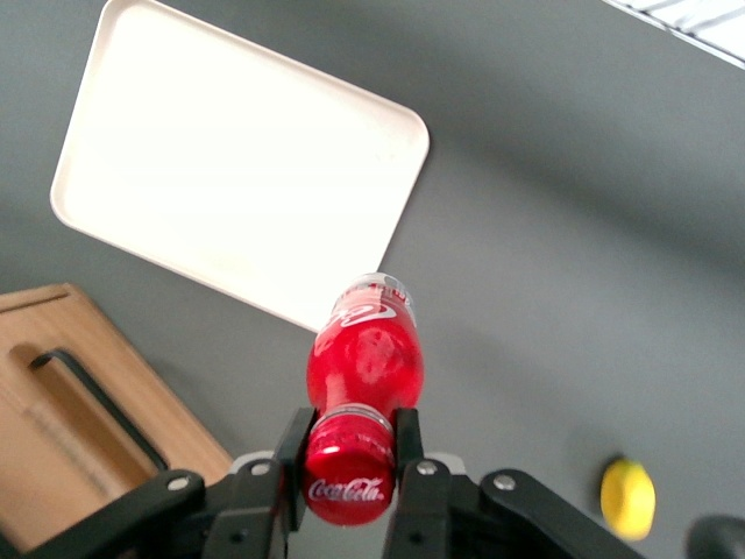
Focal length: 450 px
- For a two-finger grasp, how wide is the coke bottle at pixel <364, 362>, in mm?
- Maybe 38 millimeters.
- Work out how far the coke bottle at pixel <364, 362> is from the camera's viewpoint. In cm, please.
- Its depth is about 15.1 centimeters.
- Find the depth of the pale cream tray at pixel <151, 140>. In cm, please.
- Looks like 48.7 centimeters.
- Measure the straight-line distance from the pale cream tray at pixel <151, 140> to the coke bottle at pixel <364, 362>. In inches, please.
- It's about 17.8 inches.
